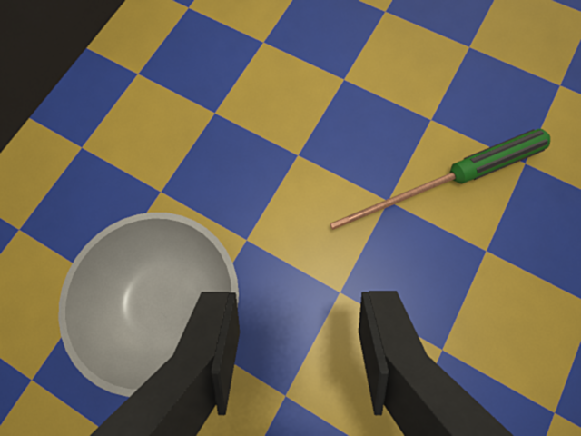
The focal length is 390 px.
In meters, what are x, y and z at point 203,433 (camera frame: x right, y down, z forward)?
(-0.041, 0.101, 0.183)

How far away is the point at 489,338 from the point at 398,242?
63 mm

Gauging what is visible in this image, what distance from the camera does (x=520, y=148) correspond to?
20.4cm

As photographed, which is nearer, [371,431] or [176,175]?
[371,431]

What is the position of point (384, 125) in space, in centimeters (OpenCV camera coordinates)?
(5.4, -5.3, 22.4)

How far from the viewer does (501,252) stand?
0.20m

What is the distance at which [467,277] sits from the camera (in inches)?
7.84

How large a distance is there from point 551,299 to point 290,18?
0.713 feet

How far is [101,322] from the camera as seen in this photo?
0.19m

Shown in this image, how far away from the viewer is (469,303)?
7.70 inches

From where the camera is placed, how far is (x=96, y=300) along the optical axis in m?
0.19

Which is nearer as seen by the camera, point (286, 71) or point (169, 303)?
point (169, 303)

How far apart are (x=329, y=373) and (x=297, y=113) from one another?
142mm

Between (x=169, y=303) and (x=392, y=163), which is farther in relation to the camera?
(x=392, y=163)

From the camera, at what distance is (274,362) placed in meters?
0.19

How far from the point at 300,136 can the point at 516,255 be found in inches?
5.17

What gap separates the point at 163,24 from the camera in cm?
24.8
